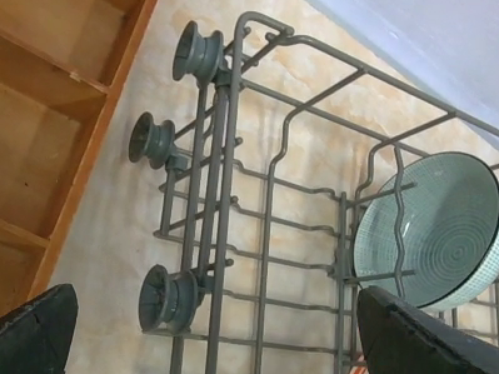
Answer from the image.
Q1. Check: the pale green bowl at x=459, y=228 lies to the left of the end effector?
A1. No.

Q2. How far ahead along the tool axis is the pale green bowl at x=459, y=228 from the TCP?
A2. 0.134 m.

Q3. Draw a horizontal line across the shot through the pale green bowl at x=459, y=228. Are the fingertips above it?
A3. No.

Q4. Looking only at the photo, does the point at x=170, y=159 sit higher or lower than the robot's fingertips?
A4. Higher.

